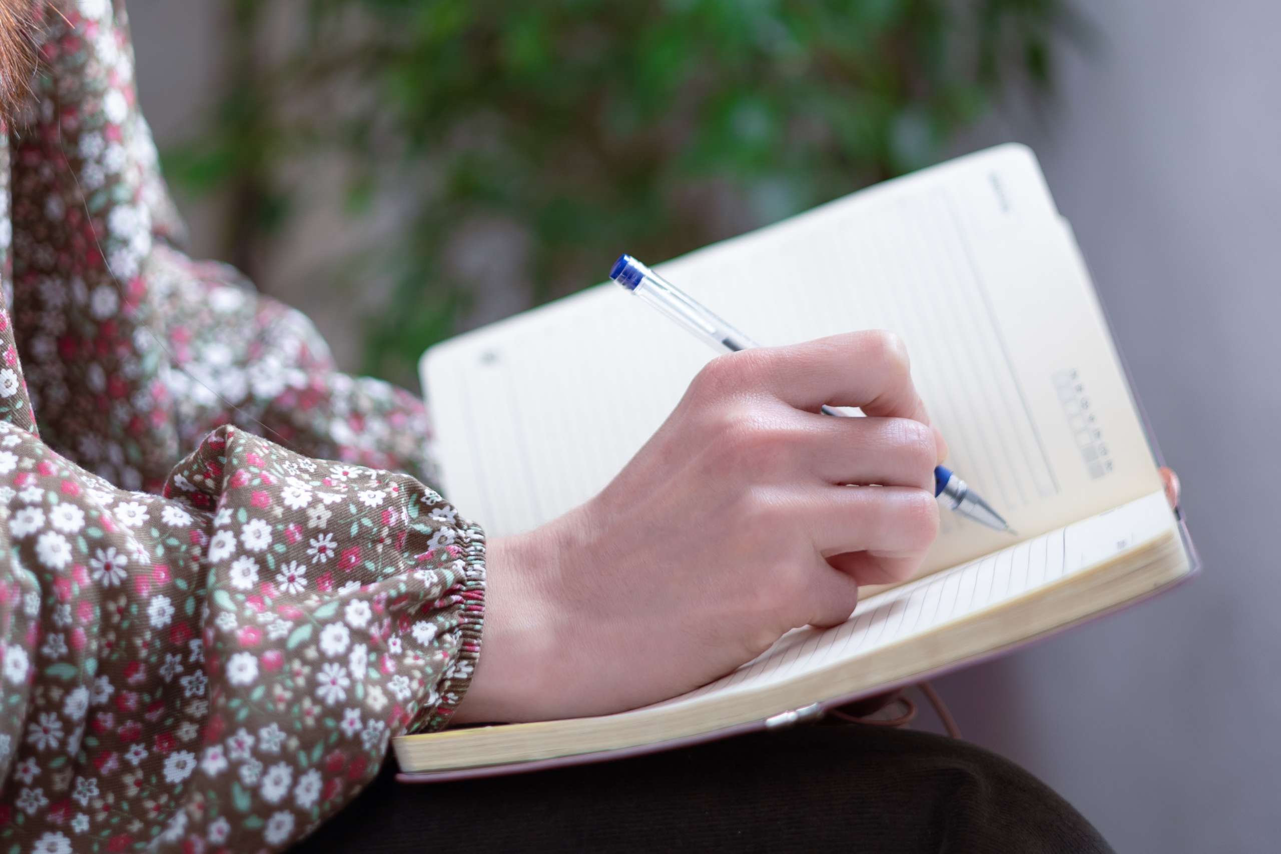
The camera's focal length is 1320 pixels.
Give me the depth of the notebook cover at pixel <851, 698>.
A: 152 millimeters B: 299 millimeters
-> B
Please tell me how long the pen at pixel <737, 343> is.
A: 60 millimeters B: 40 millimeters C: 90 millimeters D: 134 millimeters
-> D
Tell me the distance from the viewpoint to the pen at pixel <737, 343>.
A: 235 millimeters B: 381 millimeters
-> B
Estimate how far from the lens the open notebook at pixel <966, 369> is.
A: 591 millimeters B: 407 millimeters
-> B
